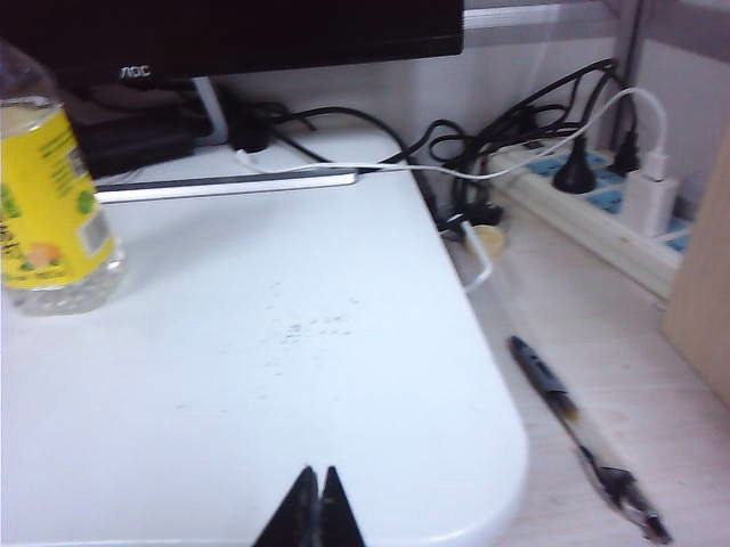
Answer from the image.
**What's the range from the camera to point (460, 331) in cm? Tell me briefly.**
26.7 centimeters from the camera.

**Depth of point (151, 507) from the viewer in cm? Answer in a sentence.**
The camera is 19.3 centimeters from point (151, 507).

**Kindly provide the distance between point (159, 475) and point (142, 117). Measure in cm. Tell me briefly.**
About 39.9 centimeters, straight-line.

